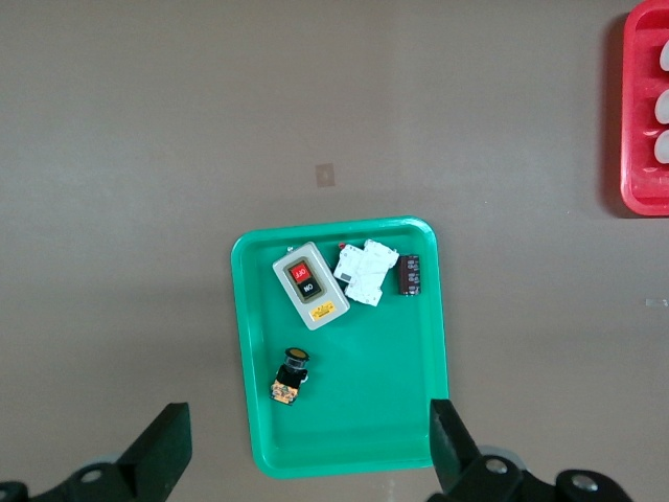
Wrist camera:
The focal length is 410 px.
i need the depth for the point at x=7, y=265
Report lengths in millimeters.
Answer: 551 mm or so.
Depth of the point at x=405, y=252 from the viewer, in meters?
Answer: Close to 0.536 m.
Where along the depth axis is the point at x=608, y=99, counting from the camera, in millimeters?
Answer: Depth: 522 mm.
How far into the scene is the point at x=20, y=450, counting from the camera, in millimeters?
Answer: Depth: 569 mm.
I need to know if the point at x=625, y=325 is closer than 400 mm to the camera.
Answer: No.
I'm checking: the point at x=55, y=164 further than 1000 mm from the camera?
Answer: No.
